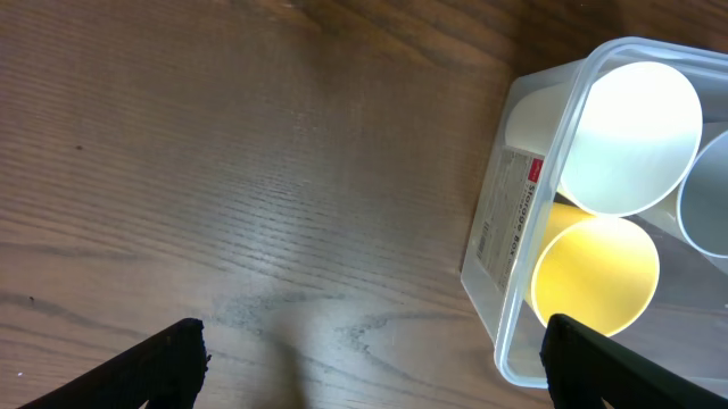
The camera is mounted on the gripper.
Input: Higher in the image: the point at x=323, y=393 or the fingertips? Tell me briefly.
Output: The fingertips are higher in the image.
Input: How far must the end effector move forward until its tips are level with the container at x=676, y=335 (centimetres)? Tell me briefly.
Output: Approx. 17.8 cm.
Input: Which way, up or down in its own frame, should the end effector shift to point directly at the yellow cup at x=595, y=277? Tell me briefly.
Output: The gripper should go down.
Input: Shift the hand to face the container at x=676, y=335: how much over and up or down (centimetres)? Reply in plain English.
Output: Needs 28.3 cm right and 18.2 cm down to point at the container at x=676, y=335.
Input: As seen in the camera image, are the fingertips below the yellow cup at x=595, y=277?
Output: Yes.
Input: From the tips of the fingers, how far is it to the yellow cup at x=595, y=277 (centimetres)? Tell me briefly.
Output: I'd put it at 20.5 cm.
